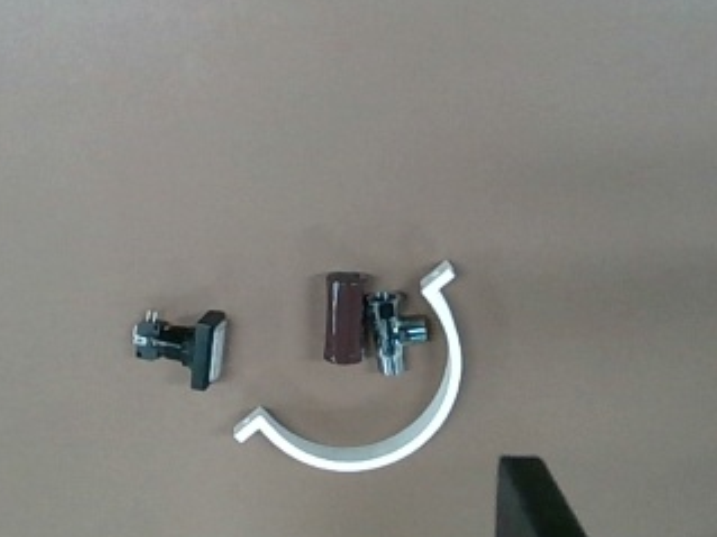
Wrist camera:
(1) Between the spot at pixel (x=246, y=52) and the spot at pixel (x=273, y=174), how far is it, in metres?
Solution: ~0.088 metres
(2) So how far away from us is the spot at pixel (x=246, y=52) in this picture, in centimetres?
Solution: About 59.5 centimetres.
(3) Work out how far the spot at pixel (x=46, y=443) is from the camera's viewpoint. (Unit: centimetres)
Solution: The spot at pixel (x=46, y=443) sits about 66.2 centimetres away.
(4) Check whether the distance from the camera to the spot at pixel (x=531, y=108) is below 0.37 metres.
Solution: No.
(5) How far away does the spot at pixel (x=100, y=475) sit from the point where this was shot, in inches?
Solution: The camera is 26.4 inches from the spot at pixel (x=100, y=475).
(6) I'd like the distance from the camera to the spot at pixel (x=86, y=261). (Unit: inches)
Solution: The depth is 24.8 inches.
